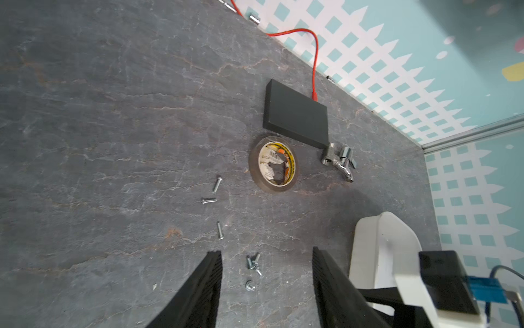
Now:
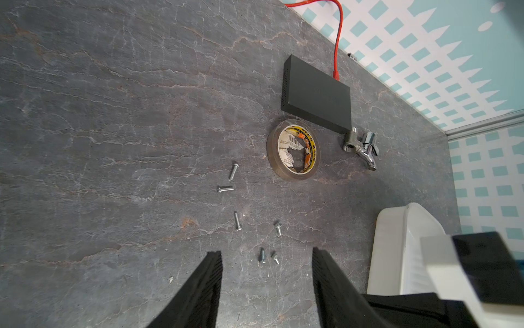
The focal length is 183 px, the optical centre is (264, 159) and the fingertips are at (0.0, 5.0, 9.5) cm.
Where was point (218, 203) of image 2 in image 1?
[202, 214]
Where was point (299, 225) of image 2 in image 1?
[279, 235]
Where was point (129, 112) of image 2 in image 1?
[121, 132]
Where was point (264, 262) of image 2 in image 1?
[245, 270]
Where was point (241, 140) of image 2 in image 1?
[225, 156]
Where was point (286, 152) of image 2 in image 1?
[267, 166]
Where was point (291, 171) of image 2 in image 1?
[271, 184]
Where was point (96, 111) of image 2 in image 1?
[91, 131]
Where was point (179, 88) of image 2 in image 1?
[168, 109]
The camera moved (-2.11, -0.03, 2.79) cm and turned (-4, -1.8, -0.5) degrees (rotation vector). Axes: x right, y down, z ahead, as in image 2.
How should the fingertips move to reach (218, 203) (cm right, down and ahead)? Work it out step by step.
In image 1: (202, 214)
Lens distortion: small
Corrected for the turn = (202, 214) rotated by (4, 1.8, 0.5) degrees = (209, 199)
Parallax in x = 209 − 218 = -9 px, too small to triangulate
Depth ≈ 24.9 cm
Right of the camera ≈ -6.2 cm
Down from the camera ≈ 5.7 cm
From the fingertips = (right, down, depth) − fingertips = (-6.2, 5.7, 24.9) − (0.0, 5.0, 9.5) = (-6.2, 0.7, 15.4) cm
Between the fingers? no
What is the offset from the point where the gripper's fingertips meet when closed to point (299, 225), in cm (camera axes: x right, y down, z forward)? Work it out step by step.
In image 1: (279, 235)
Lens distortion: small
Corrected for the turn = (279, 235) rotated by (4, 1.8, 0.5) degrees = (284, 221)
Parallax in x = 284 − 299 = -15 px
Pixels from centre = 284 − 264 = 20 px
Depth = (focal length × move right − pixels from centre × move ahead) / parallax = (183 × (-2.11) − 20 × 2.79) / (-15) = (-386.13 − 55.8) / (-15) = -441.93 / (-15) = 29.5 cm
Right of the camera ≈ 5.7 cm
Down from the camera ≈ 10.1 cm
From the fingertips = (right, down, depth) − fingertips = (5.7, 10.1, 29.5) − (0.0, 5.0, 9.5) = (5.7, 5.1, 20.0) cm
Between the fingers? no
